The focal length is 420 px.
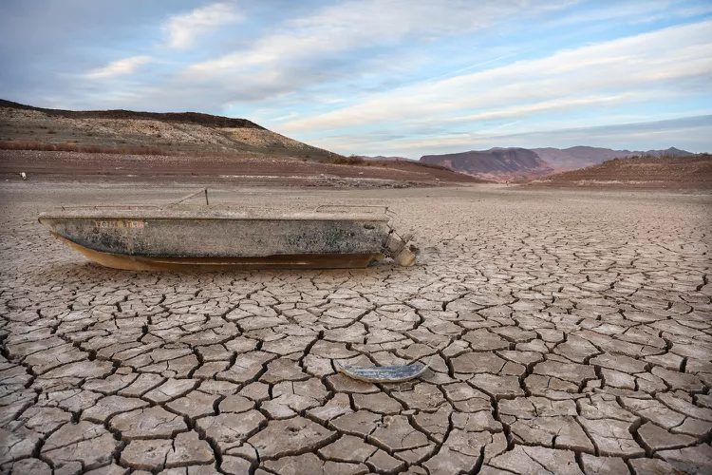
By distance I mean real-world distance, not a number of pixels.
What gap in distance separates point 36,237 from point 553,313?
7635 mm

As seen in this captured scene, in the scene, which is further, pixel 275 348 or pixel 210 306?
pixel 210 306

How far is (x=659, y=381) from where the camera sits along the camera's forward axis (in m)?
2.43

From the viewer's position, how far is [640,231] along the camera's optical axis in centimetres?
770

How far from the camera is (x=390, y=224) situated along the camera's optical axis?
8852mm

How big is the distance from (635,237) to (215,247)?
6659mm

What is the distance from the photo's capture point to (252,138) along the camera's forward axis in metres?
46.6

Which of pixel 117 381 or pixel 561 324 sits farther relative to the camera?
pixel 561 324

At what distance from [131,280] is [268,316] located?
6.32 feet

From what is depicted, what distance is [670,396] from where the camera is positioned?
2270 mm

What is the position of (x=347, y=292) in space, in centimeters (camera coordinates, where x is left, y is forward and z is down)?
(8, 414, 54)

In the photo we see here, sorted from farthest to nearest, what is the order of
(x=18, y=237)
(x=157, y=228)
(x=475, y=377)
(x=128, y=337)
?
(x=18, y=237) → (x=157, y=228) → (x=128, y=337) → (x=475, y=377)

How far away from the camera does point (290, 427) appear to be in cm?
203

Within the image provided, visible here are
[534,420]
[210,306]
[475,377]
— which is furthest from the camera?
[210,306]

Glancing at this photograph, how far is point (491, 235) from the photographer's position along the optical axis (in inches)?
294

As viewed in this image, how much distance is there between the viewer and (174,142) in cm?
3444

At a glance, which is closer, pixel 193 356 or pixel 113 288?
pixel 193 356

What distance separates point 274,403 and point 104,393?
3.09ft

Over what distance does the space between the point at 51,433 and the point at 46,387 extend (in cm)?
52

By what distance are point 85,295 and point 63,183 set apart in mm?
15314

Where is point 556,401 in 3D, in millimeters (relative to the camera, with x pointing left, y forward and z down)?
(-1065, 2236, 869)

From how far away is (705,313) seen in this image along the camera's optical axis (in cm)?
348

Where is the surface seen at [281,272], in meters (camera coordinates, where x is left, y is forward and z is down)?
(0.86, 4.84, 0.40)
